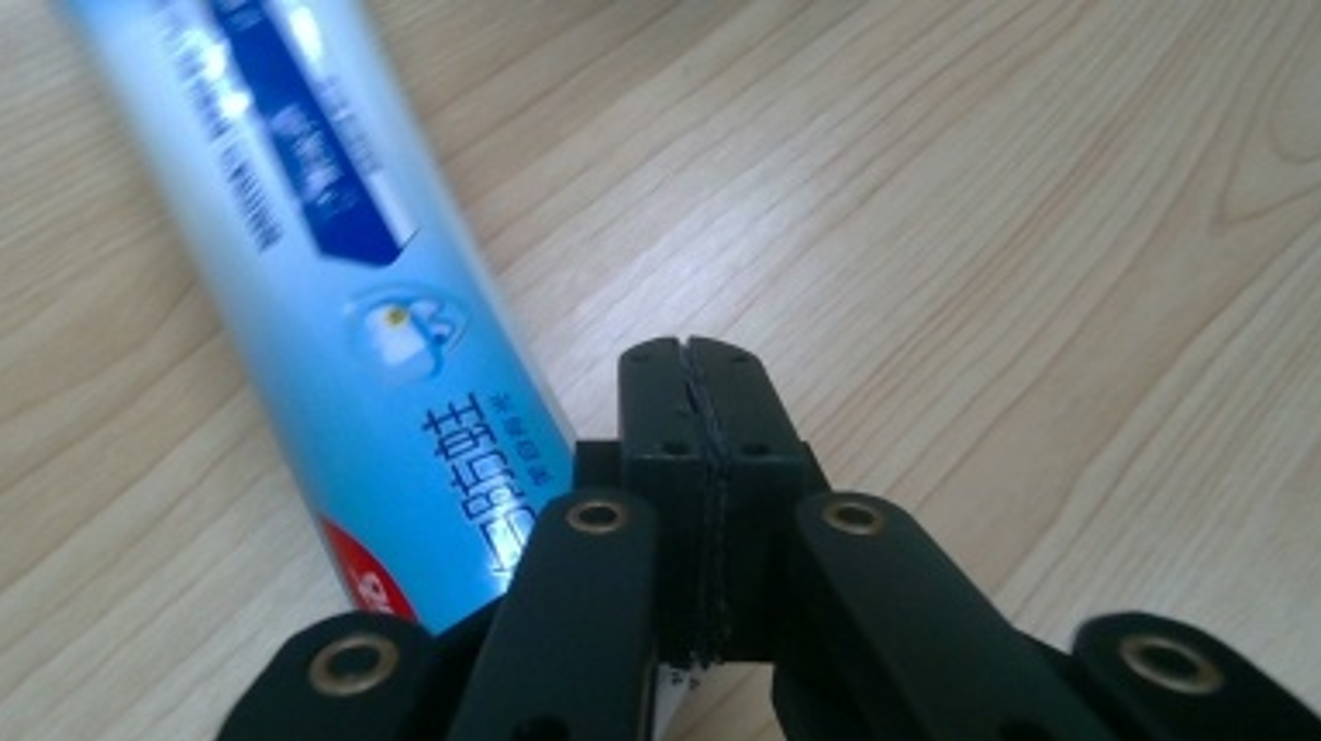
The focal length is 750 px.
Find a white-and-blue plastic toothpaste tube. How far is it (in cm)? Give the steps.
Location: (422, 439)
Opposite edges: (229, 327), (455, 217)
Apparent size = √((455 − 229)² + (327 − 217)²) = 251 px
Actual size ≈ 3.9 cm
Distance from the camera = focal length × actual size / apparent size = 750 × 3.9 / 251 = 11.7 cm
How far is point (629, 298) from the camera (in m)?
0.14
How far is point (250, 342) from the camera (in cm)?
11.6
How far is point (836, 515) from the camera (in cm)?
7.9
